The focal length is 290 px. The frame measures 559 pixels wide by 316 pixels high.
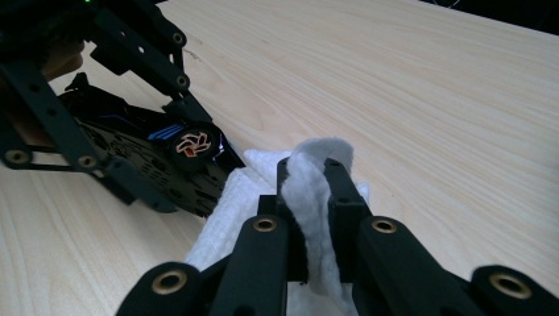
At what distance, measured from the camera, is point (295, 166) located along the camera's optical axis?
0.084 metres

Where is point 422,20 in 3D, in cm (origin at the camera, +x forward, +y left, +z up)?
(38.3, -19.3, 18.6)

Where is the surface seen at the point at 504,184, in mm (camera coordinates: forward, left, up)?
(194, -154, -19)

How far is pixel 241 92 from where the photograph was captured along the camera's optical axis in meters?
0.278

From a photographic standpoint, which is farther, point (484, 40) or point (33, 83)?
point (484, 40)

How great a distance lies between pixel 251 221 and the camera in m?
0.071

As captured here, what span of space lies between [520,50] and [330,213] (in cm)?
37.8

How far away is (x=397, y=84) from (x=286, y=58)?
122 millimetres

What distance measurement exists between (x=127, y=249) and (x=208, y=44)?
0.875ft

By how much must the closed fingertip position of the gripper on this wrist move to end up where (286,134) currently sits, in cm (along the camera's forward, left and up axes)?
(12.3, 0.3, 2.5)

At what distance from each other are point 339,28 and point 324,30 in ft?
0.066

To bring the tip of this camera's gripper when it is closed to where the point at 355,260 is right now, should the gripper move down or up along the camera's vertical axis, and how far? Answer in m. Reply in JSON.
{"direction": "down", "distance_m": 0.020}

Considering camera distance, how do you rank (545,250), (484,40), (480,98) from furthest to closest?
(484,40) → (480,98) → (545,250)

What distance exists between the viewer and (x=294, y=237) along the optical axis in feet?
0.253

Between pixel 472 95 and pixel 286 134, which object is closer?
pixel 286 134

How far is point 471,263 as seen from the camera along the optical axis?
15.9 cm

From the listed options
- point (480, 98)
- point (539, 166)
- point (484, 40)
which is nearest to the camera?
point (539, 166)

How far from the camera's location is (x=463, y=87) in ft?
0.897

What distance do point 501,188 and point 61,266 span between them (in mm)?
281

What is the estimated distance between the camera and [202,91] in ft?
0.927

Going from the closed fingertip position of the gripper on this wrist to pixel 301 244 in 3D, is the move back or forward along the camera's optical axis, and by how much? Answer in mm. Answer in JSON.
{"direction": "back", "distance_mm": 35}

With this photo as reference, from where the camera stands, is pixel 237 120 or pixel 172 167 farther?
pixel 237 120

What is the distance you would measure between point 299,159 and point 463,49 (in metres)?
0.339

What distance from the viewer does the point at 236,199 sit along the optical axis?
0.301 feet

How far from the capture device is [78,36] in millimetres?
132

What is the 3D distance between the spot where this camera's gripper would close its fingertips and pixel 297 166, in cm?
2.9

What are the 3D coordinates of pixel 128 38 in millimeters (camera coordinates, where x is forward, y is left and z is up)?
(133, 70, 56)
